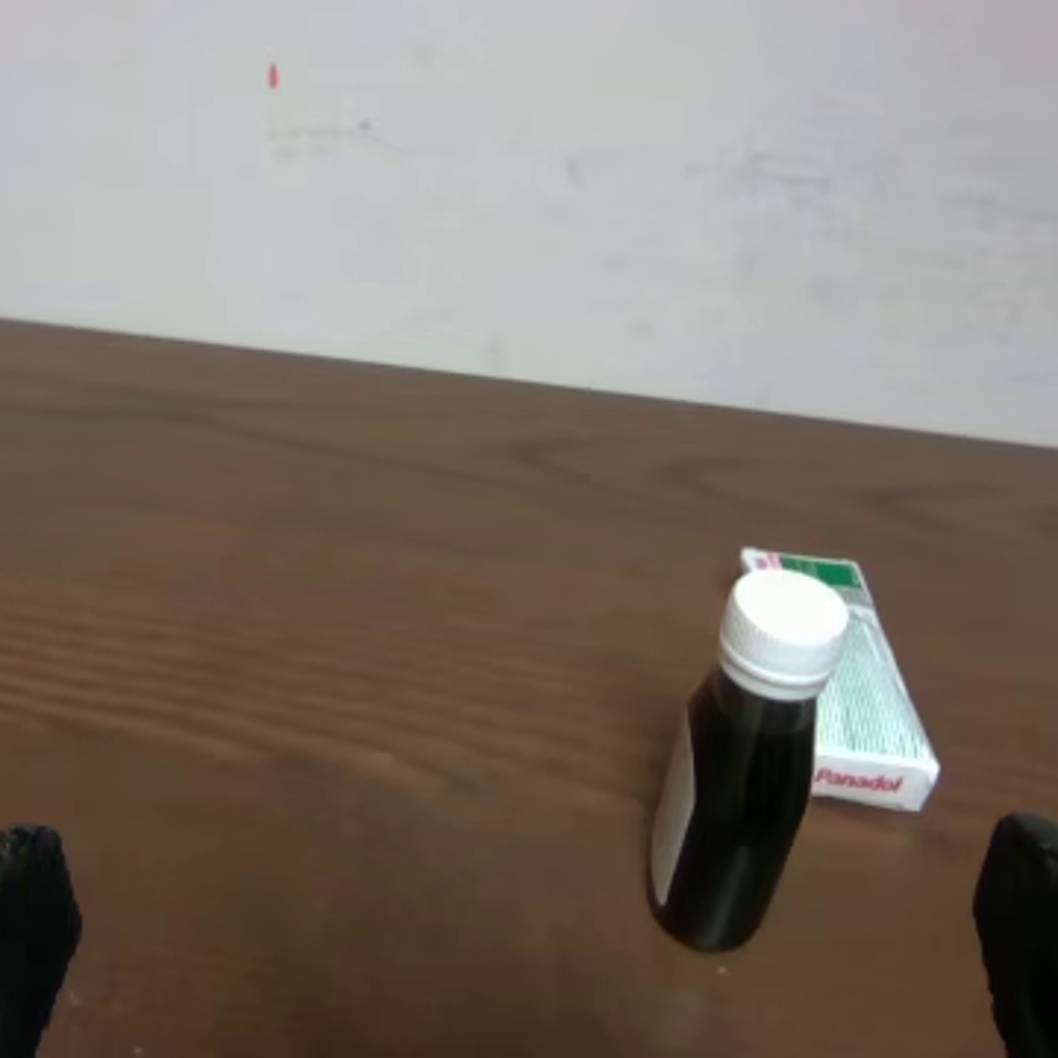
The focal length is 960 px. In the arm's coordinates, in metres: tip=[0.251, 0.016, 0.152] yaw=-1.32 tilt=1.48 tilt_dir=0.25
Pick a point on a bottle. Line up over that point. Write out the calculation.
Bottle: pixel (736, 797)
Where the gripper would land: below the picture
Error right in the picture ~ 0.072 m
Error up in the picture ~ 0.114 m
Picture right, in the arm's axes = (cos(yaw), sin(yaw)) = (cos(-1.32), sin(-1.32)) = (0.248, -0.969)
Picture up, in the arm's axes = (-sin(yaw), cos(yaw)) = (0.969, 0.248)
Move = error right * picture right + error up * picture up = 0.072 * (0.248, -0.969) + 0.114 * (0.969, 0.248) = (0.128, -0.041) m
Goal = tip + move = (0.251, 0.016) + (0.128, -0.041) = (0.379, -0.025) m
Distance to move = sqrt(0.128**2 + (-0.041)**2) = 0.134 m
Already lined up (within 0.02 m)? 0.134 >= 0.02, so no
